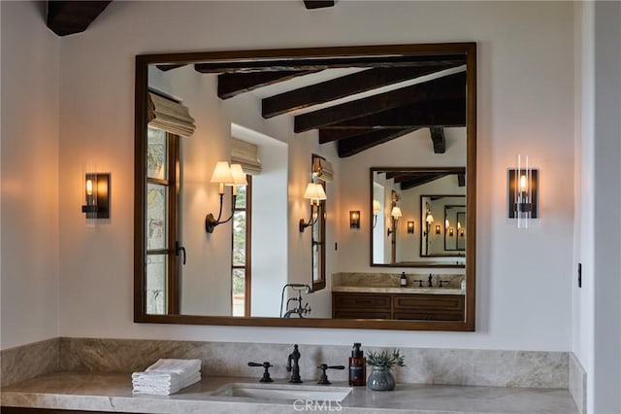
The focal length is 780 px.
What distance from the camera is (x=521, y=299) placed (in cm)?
315

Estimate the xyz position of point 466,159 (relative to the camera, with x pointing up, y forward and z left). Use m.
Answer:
(0.19, 3.20, -0.64)

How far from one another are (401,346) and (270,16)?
1.51 meters

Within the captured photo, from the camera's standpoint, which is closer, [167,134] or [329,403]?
[329,403]

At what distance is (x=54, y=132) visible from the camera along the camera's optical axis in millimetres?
3533

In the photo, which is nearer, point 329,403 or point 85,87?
point 329,403

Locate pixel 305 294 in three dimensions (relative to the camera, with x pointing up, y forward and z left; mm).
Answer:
(-372, 3311, 23)

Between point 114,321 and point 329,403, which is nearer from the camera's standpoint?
point 329,403

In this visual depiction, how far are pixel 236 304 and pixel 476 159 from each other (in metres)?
1.19

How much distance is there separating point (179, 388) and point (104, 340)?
0.58m

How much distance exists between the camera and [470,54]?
10.5 feet

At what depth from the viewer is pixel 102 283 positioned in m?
3.50

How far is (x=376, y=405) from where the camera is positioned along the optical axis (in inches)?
112

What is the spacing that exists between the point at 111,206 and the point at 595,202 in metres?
2.05

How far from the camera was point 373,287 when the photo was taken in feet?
10.7

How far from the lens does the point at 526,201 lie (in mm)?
3117

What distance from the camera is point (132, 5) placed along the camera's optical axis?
3.51m

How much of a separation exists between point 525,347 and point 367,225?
0.81m

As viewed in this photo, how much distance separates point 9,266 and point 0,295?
129 millimetres

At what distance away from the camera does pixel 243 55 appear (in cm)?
338

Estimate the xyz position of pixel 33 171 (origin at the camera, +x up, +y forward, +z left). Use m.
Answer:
(0.15, 3.37, 1.20)
